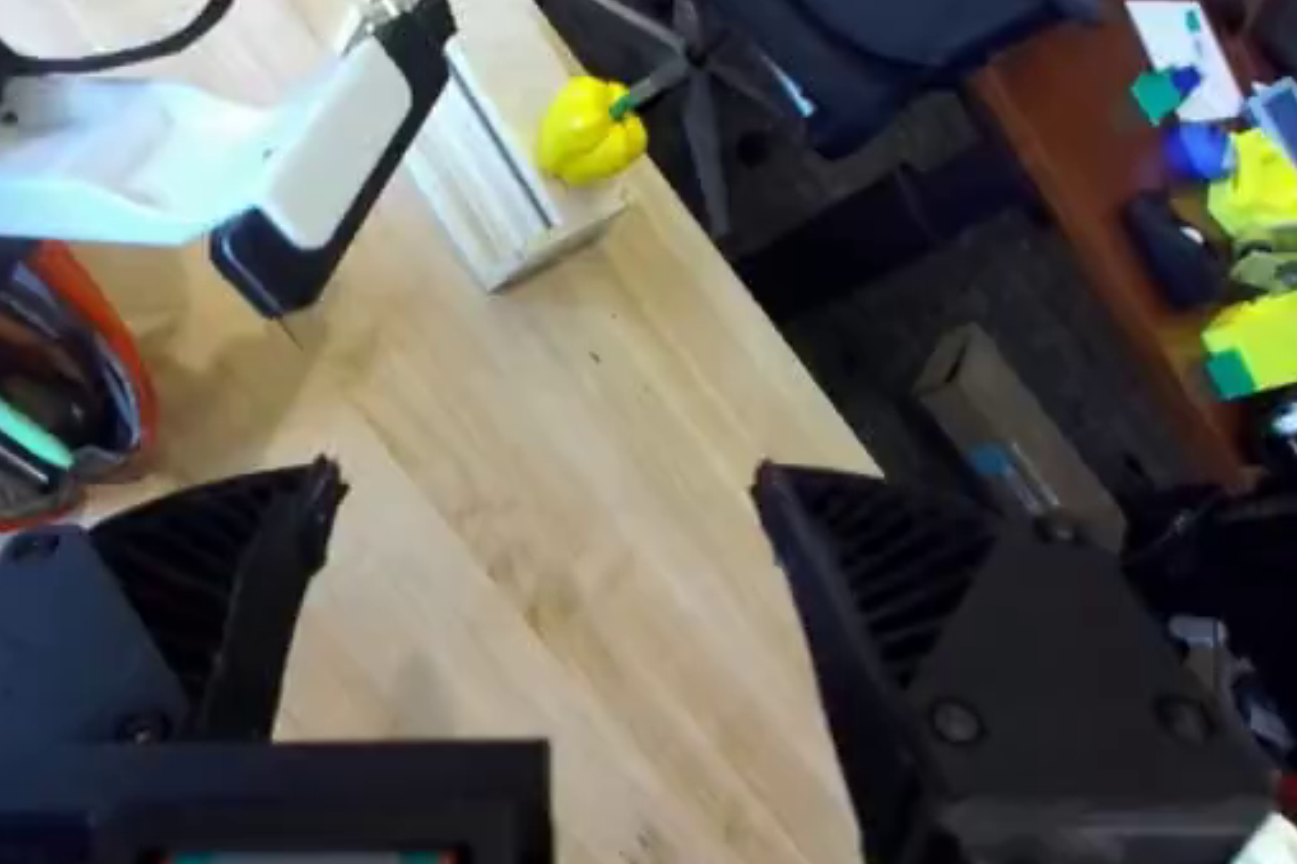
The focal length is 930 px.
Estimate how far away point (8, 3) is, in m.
0.494
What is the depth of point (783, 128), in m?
2.224
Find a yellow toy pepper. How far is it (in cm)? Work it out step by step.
Position in the image: (592, 133)
Edge pixels: (539, 151), (630, 110)
Span in pixels = sqrt((630 - 539)^2 + (151 - 110)^2) = 100 px
Real span ≈ 5.8 cm
Depth = focal length * real span / span in pixels = 930 * 5.8 / 100 = 53.9 cm
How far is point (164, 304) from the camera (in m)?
0.492
